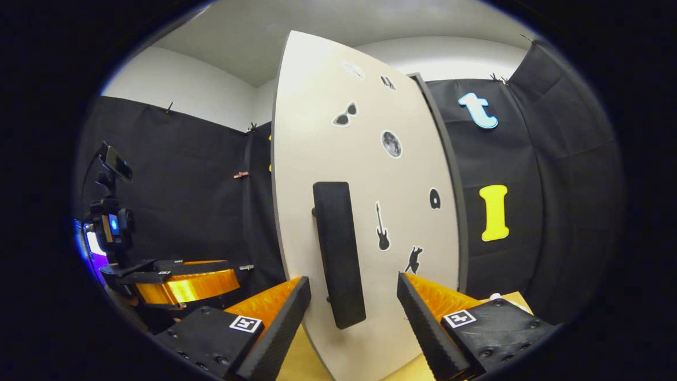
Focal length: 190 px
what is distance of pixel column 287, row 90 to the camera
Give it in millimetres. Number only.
160
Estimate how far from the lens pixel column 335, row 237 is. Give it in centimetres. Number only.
14.9
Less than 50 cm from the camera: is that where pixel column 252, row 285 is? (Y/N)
N
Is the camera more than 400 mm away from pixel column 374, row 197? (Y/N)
N
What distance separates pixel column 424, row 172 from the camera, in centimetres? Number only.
27.0
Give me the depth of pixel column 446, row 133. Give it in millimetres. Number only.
340
